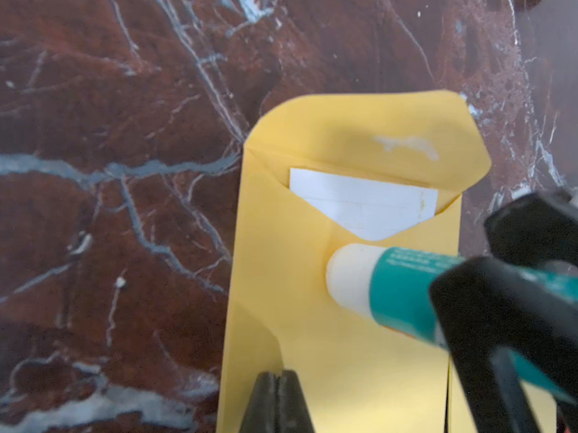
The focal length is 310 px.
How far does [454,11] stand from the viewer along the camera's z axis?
0.467ft

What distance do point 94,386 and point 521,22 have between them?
0.798 feet

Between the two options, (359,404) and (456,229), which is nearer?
(359,404)

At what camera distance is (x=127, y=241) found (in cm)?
7.7

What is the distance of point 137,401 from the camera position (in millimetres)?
80

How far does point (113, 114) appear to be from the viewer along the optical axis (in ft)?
0.245

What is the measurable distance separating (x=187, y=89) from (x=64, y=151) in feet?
0.110

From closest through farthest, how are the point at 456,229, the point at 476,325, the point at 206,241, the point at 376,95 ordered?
the point at 476,325, the point at 206,241, the point at 376,95, the point at 456,229

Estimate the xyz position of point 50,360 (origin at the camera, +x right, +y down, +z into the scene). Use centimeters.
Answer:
(-5.6, 3.1, 7.0)

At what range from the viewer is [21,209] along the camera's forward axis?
6.6cm

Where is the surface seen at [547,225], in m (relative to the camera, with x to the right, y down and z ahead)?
(0.057, 0.002, 0.070)

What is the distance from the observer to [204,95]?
86mm

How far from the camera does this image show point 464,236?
0.500ft

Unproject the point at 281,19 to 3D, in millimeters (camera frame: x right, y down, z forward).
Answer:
(-3, -59, 98)

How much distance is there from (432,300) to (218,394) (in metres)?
0.066

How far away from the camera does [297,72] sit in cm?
10.2

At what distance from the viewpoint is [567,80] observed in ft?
0.670

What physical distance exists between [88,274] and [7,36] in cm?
5.2

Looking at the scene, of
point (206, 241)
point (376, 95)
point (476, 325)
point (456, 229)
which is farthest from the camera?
point (456, 229)

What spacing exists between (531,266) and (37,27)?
0.410 feet

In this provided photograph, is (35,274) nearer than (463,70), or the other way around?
(35,274)

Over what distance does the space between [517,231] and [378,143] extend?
0.051 meters
